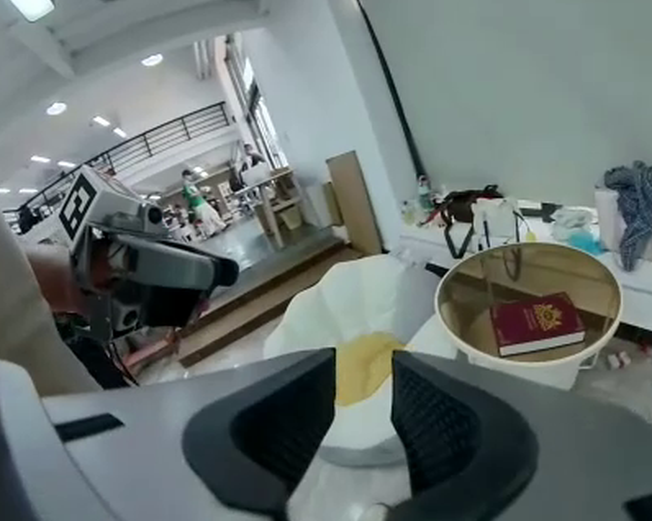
Find the round table and give the pixel. Write "can't see it" for anything that's not in the picture.
454,307

Give a pixel on the dark red book, and its distance along the optical axis in cm. Write "can't see it" for anything that's not in the picture.
538,321, 48 centimeters

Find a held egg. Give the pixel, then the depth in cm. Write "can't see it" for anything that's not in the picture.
can't see it

